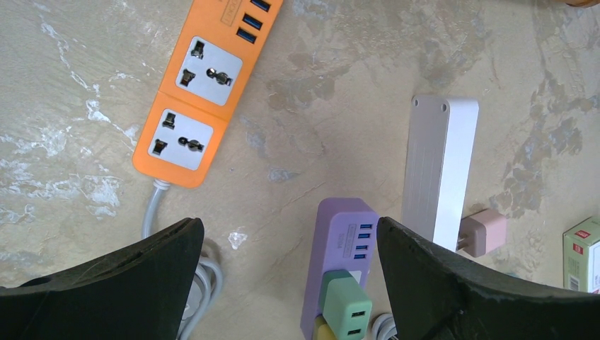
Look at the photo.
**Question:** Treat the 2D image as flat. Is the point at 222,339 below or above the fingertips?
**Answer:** below

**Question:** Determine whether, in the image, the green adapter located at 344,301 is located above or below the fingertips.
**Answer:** below

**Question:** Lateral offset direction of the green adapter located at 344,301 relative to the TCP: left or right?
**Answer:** right

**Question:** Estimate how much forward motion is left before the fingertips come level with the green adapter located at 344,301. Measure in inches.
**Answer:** about 0.2 inches

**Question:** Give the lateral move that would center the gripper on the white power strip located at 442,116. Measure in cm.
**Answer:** 12.1 centimetres to the right

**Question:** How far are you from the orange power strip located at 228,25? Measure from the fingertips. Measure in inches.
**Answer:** about 5.2 inches

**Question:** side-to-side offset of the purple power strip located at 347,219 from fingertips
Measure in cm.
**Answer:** 4.5 centimetres to the right

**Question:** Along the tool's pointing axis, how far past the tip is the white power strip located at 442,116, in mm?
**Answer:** about 120 millimetres

